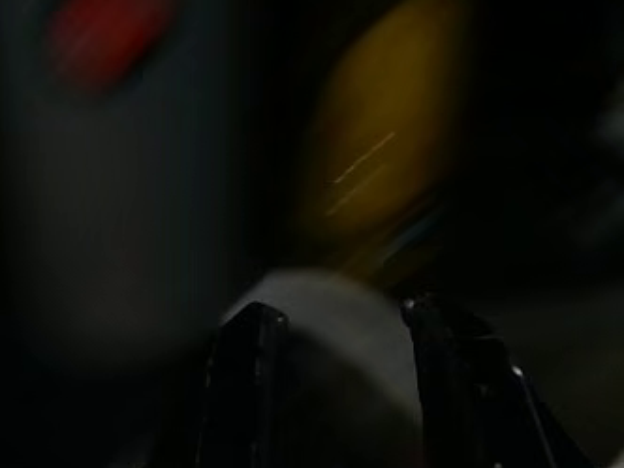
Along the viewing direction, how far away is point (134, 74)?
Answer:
From where the picture was taken, point (134, 74) is about 301 millimeters away.
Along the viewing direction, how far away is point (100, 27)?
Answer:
From where the picture was taken, point (100, 27) is about 288 millimeters away.
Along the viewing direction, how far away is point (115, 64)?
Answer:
From where the picture was taken, point (115, 64) is about 296 millimeters away.
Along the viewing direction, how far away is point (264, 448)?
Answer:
From where the picture was taken, point (264, 448) is about 75 millimeters away.
